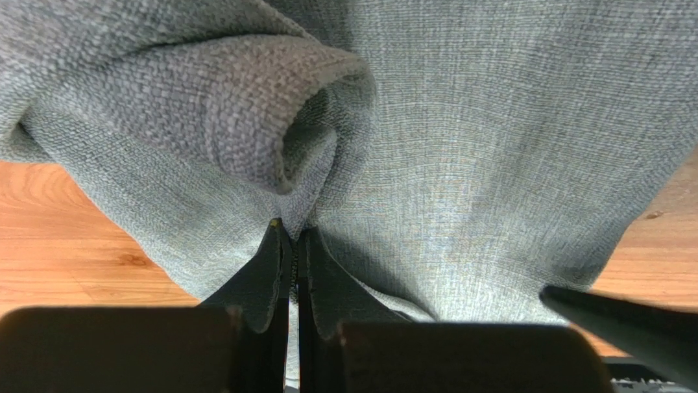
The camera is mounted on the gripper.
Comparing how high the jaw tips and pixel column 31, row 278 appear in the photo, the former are higher.
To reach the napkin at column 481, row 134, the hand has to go right.
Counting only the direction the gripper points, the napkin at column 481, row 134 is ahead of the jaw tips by 0.9 cm.
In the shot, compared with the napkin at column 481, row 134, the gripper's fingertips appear lower.
